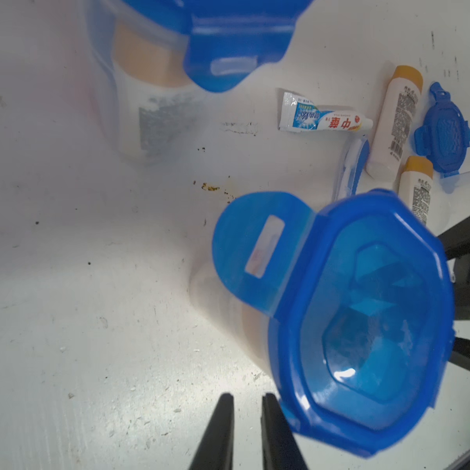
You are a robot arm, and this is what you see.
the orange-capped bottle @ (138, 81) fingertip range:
4.5 in
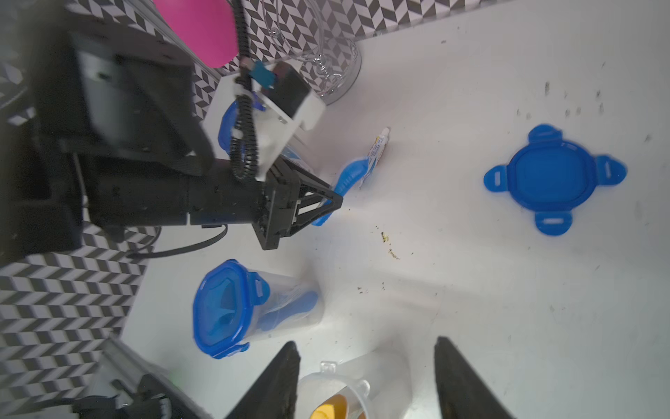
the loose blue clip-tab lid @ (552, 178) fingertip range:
11.6 in
